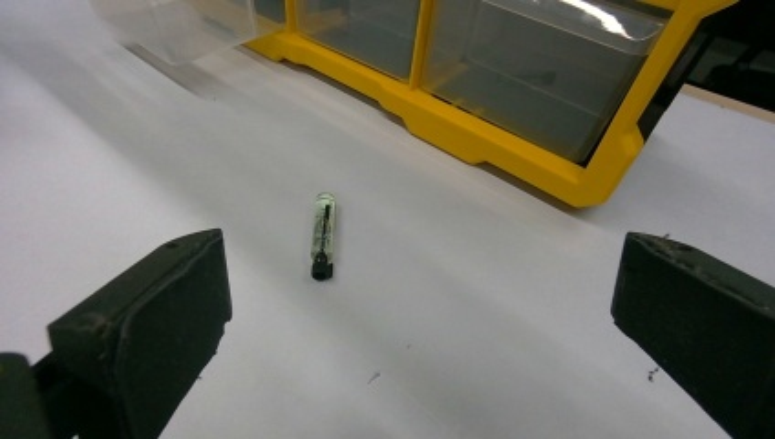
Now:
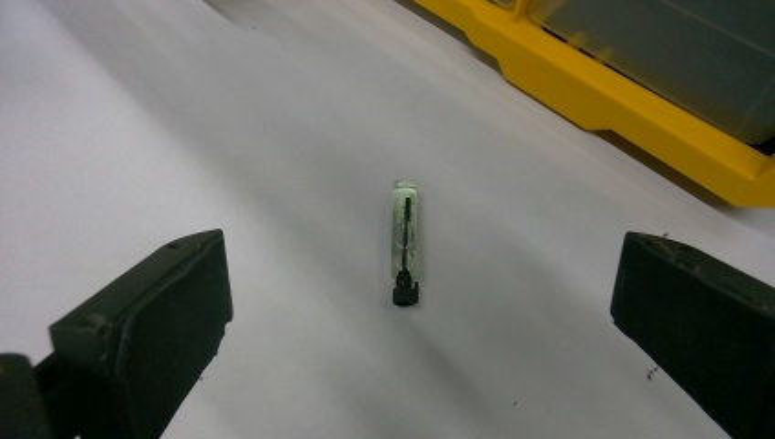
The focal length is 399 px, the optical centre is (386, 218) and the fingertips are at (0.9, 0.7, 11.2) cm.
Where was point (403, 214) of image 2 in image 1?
[323, 214]
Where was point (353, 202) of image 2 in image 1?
[284, 209]
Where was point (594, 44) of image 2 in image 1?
[471, 105]
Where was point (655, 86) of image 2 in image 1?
[514, 130]
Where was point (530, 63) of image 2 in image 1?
[426, 118]
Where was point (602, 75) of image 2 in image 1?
[478, 125]
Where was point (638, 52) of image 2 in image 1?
[498, 107]
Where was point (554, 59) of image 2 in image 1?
[443, 115]
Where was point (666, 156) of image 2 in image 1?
[524, 175]
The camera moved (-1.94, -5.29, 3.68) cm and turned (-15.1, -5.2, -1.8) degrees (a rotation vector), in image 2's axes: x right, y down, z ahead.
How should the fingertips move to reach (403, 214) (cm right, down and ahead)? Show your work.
Match in image 1: (323, 214)
Lens distortion: small
With the camera's turn undone = (323, 214) rotated by (15.1, 5.2, 1.8) degrees = (360, 105)
Shift in y = 105 - 214 = -109 px
Pixels from centre = 105 - 218 = -113 px
Depth = (focal length * move down - pixels from centre * move ahead) / shift = (399 * (-5.29) - (-113) * 3.68) / (-109) = (-2110.71 - (-415.84)) / (-109) = -1694.87 / (-109) = 15.5 cm
Right of the camera = (x - centre x) * depth / focal length = (403 - 386) * 15.5 / 399 = 0.7 cm
Down from the camera = (y - centre y) * depth / focal length = (214 - 218) * 15.5 / 399 = -0.2 cm
From the fingertips = (right, down, depth) - fingertips = (0.7, -0.2, 15.5) - (0.9, 0.7, 11.2) = (-0.2, -0.9, 4.3) cm
Is that point where the fingertips would close? no
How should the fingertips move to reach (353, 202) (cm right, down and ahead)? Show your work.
Match in image 1: (284, 209)
Lens distortion: small
With the camera's turn undone = (284, 209) rotated by (15.1, 5.2, 1.8) degrees = (321, 99)
Shift in y = 99 - 202 = -103 px
Pixels from centre = 99 - 218 = -119 px
Depth = (focal length * move down - pixels from centre * move ahead) / shift = (399 * (-5.29) - (-119) * 3.68) / (-103) = (-2110.71 - (-437.92)) / (-103) = -1672.79 / (-103) = 16.2 cm
Right of the camera = (x - centre x) * depth / focal length = (353 - 386) * 16.2 / 399 = -1.3 cm
Down from the camera = (y - centre y) * depth / focal length = (202 - 218) * 16.2 / 399 = -0.6 cm
From the fingertips = (right, down, depth) - fingertips = (-1.3, -0.6, 16.2) - (0.9, 0.7, 11.2) = (-2.2, -1.3, 5.0) cm
Is that point where the fingertips would close? no
